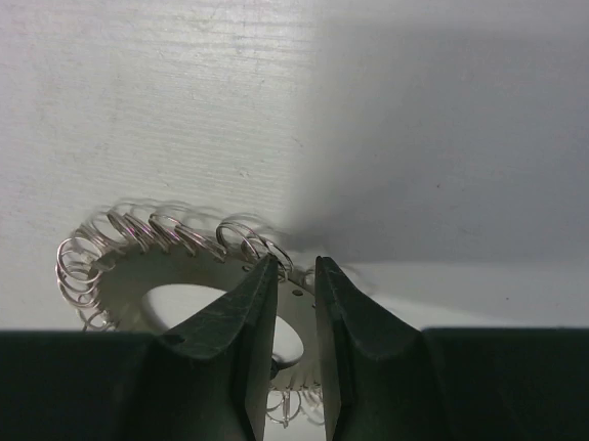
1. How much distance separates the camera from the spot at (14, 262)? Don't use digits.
twenty-two centimetres
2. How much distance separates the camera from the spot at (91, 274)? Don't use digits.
twenty centimetres
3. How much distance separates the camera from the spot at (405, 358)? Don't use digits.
four centimetres
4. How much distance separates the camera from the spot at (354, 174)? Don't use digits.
twelve centimetres
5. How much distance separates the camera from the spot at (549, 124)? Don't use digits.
ten centimetres
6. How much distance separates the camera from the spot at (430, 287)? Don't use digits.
fifteen centimetres
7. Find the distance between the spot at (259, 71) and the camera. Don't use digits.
ten centimetres
